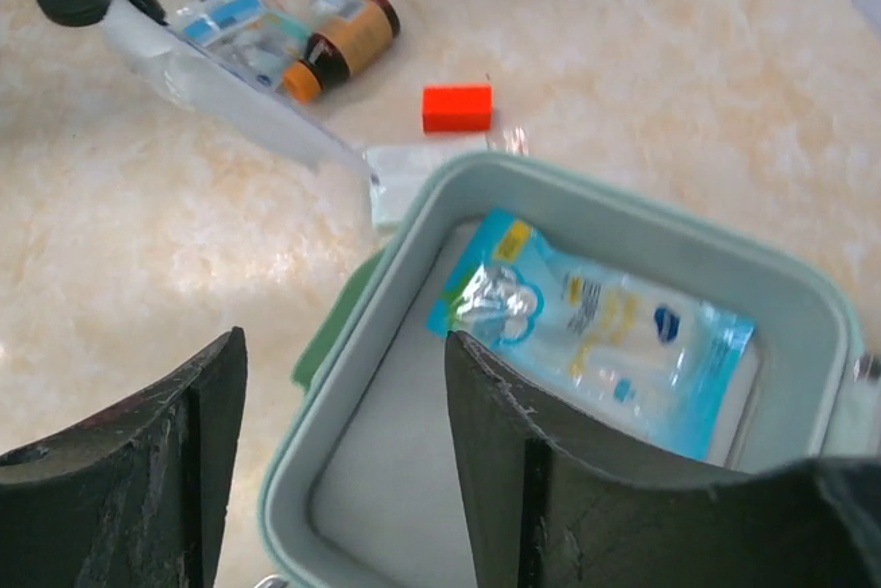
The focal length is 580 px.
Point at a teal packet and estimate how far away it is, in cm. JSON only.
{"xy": [627, 345], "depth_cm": 34.7}
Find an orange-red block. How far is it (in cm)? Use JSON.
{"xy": [457, 103], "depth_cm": 42.5}
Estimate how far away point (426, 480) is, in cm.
34.8
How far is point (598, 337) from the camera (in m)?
0.348
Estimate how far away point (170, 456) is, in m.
0.088
